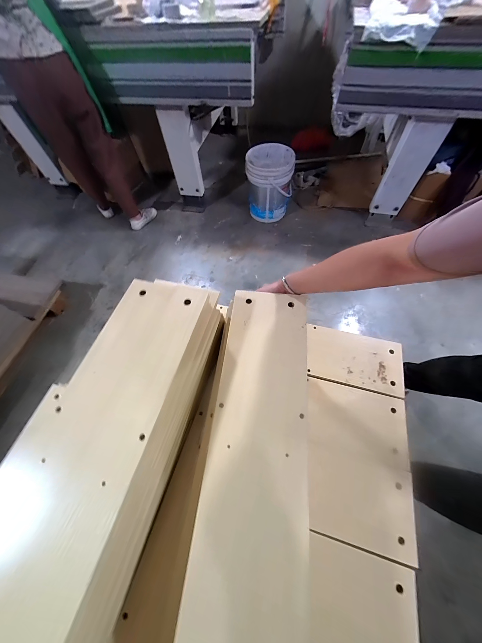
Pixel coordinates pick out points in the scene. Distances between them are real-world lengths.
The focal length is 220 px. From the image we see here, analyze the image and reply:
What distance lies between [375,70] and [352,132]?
442mm

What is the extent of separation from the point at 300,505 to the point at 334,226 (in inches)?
68.03

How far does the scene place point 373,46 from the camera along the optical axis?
96.3 cm

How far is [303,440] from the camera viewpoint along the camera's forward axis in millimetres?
411

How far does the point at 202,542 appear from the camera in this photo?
0.333 meters

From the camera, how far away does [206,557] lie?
325 millimetres

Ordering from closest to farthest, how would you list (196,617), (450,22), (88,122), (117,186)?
(196,617) → (450,22) → (88,122) → (117,186)

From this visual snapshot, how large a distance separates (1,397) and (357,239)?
234.2 centimetres

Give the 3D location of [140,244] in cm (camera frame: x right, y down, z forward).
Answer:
(-75.2, -59.1, 169.0)

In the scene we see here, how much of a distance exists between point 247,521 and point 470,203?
0.512 metres

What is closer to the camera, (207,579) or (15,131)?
(207,579)

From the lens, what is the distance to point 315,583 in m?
0.467

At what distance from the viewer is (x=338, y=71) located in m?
1.410

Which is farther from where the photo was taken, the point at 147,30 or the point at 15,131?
the point at 15,131

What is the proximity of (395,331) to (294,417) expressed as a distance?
109.4cm

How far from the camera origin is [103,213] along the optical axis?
1838 mm

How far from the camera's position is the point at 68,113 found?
1172 mm

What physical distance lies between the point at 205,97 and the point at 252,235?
78.9 cm

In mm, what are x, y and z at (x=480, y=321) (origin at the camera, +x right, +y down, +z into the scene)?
(1129, -7, 1040)

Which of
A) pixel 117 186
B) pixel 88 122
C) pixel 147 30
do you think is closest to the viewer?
pixel 147 30

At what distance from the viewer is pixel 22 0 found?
34.02 inches

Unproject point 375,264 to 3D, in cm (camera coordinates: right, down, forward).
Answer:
(22.2, -9.5, 36.2)

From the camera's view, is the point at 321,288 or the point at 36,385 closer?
the point at 321,288
